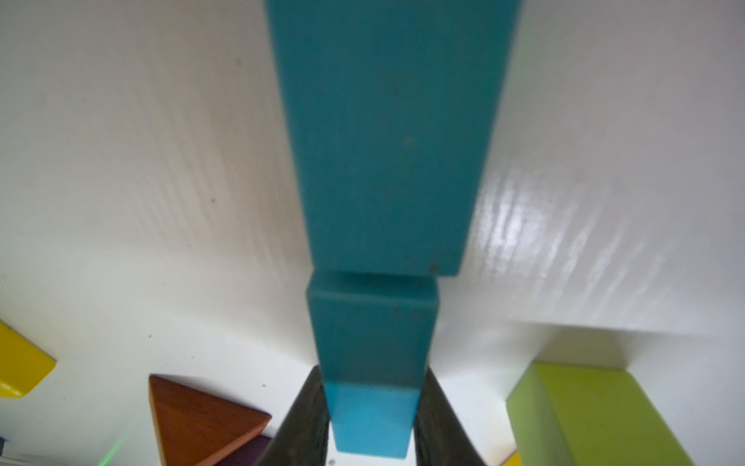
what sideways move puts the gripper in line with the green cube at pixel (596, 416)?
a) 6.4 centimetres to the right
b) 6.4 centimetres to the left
a
